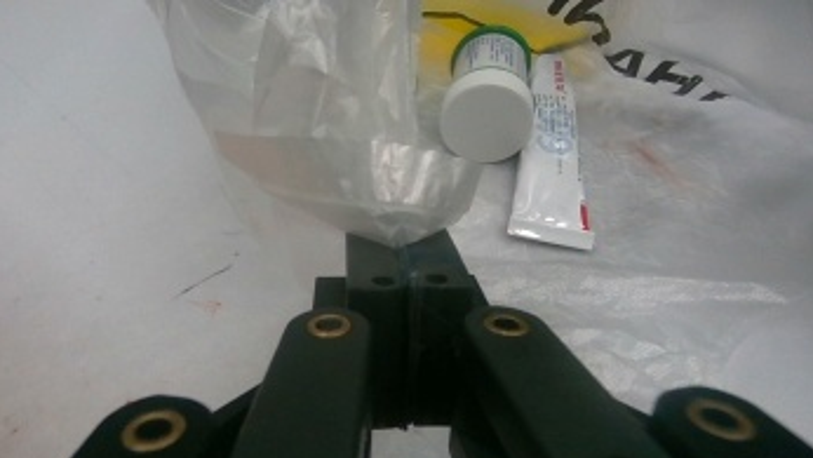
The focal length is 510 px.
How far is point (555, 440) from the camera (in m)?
0.06
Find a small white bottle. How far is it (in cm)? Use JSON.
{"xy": [487, 109], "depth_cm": 21.8}
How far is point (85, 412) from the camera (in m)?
0.16
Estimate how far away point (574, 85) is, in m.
0.28
